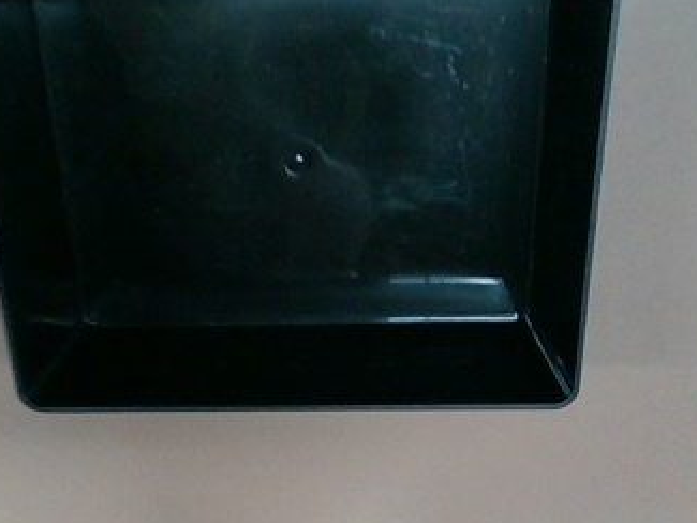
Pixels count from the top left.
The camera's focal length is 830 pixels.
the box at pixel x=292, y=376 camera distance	50 centimetres
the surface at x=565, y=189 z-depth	47 centimetres
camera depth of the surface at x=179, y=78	51 centimetres
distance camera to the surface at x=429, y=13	49 centimetres
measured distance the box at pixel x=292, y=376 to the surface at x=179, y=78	19 centimetres
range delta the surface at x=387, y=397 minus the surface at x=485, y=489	-13 centimetres
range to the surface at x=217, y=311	56 centimetres
